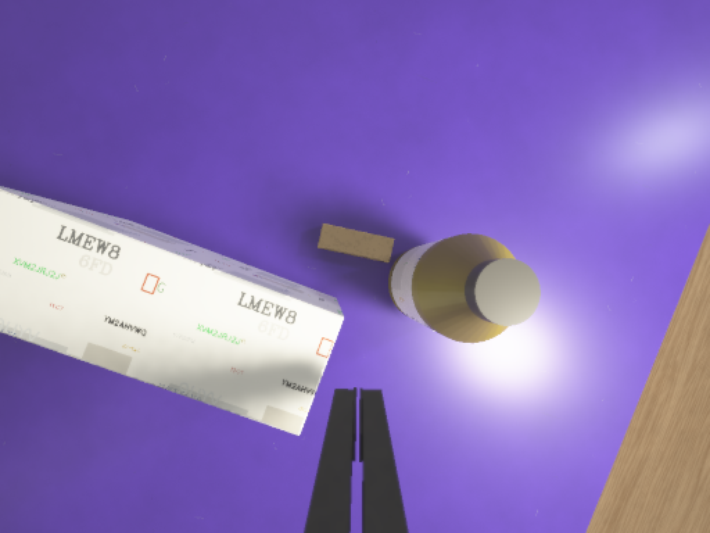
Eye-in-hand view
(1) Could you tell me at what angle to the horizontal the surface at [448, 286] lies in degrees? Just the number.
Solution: 58
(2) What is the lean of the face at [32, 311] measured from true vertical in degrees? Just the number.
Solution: 90
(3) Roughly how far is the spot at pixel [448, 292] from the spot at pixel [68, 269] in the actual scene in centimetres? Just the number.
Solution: 17.2
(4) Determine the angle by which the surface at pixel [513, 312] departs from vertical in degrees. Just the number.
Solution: 90
